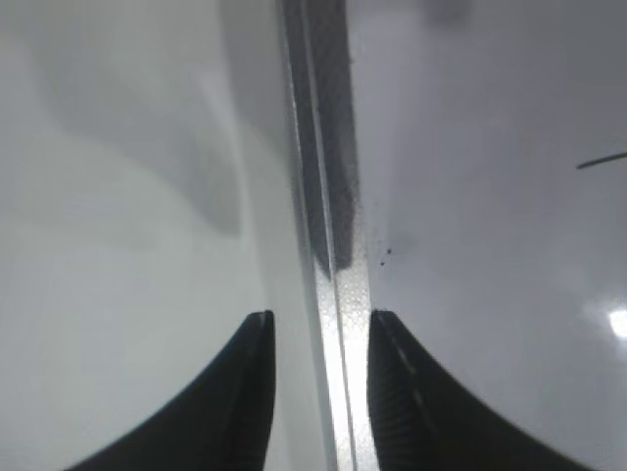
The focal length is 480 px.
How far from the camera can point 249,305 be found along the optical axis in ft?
0.474

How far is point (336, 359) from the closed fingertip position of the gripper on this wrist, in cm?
3.4

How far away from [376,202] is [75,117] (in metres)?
0.082

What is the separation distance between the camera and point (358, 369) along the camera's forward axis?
153mm

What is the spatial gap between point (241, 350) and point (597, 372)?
13.4 cm

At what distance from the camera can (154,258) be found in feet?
0.448

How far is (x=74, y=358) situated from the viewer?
143 millimetres

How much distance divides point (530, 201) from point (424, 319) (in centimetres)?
4.7

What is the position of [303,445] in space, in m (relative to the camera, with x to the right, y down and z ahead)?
(-0.003, 0.076, 0.163)

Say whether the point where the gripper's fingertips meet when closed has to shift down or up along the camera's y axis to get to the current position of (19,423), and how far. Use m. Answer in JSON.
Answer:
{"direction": "down", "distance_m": 0.026}

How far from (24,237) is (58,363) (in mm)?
40

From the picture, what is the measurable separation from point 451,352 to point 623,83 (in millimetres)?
92

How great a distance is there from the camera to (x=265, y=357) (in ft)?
0.321

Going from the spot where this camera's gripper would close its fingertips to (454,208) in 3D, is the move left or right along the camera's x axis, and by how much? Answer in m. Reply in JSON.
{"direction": "right", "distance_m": 0.038}

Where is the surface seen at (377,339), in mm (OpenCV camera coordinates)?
(14, 26, 104)

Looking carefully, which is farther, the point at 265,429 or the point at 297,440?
the point at 297,440

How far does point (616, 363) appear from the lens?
0.165 metres

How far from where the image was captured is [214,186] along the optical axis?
0.132 metres

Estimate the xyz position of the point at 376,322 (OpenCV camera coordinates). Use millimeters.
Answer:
(14, 23, 109)

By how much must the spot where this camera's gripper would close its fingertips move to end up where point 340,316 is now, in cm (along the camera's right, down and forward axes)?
(0.5, -0.6, 2.7)

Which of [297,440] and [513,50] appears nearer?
[513,50]

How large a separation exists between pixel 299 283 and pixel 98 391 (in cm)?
6.9

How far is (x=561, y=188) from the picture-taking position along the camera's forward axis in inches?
5.59

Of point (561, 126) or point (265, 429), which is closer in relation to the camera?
point (265, 429)

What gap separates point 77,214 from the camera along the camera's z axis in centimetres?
13.0
